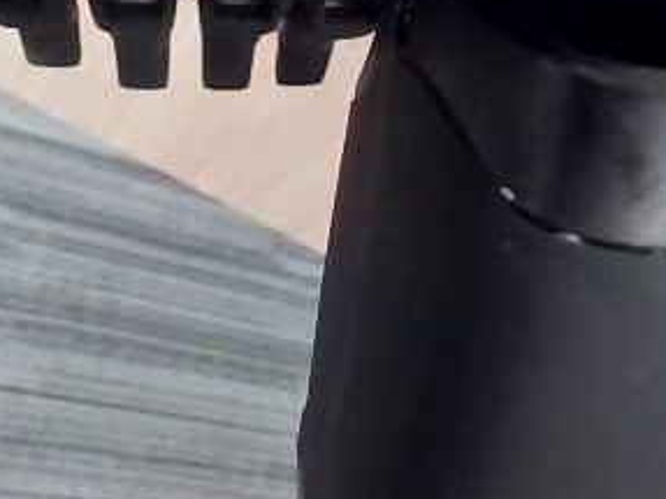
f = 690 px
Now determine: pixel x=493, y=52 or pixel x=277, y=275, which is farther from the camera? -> pixel x=277, y=275
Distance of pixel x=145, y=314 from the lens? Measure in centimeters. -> 54.6 centimeters
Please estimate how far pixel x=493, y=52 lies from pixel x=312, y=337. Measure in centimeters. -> 58.1 centimeters
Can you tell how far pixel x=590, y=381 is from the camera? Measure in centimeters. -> 4.7 centimeters
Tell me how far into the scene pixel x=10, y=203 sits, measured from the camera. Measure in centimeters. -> 51.4 centimeters
